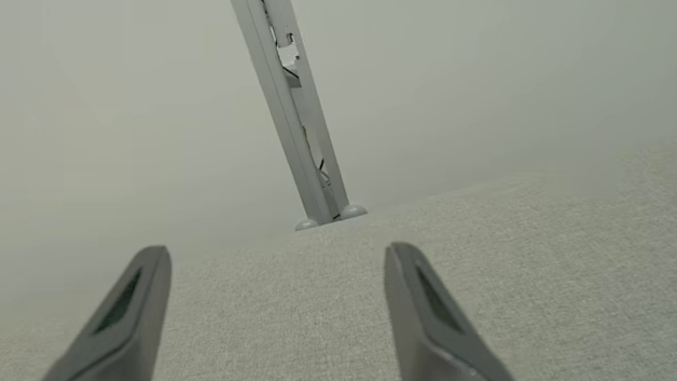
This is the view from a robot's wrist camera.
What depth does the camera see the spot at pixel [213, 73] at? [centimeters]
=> It's 68.8 centimeters away.
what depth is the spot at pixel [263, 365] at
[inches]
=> Roughly 12.7 inches.
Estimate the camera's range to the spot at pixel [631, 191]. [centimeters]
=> About 41.1 centimeters.
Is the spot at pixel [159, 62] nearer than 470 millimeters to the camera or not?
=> no
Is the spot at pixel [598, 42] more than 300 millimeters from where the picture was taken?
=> yes
